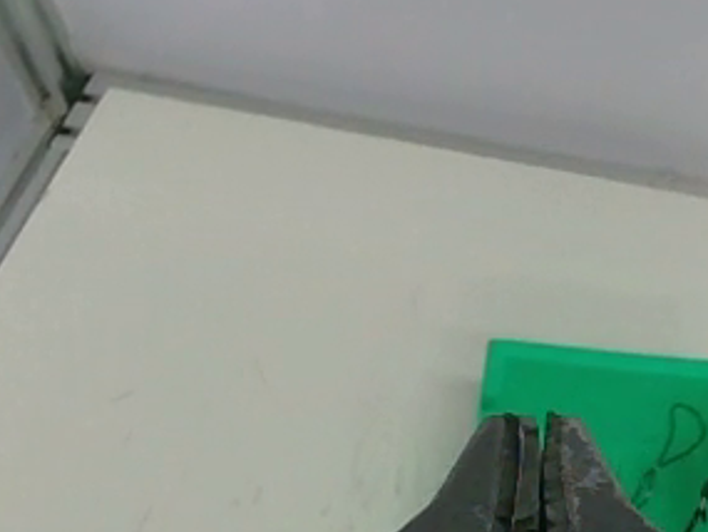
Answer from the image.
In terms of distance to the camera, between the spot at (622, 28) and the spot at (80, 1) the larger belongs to the spot at (80, 1).
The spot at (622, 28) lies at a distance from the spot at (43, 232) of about 367 millimeters.
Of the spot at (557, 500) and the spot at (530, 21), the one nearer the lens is the spot at (557, 500).
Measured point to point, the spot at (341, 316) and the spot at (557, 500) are 527 millimeters apart.
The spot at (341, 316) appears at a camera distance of 630 millimeters.
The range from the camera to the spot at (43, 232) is 698 millimeters.
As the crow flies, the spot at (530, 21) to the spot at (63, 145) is 329 millimeters.
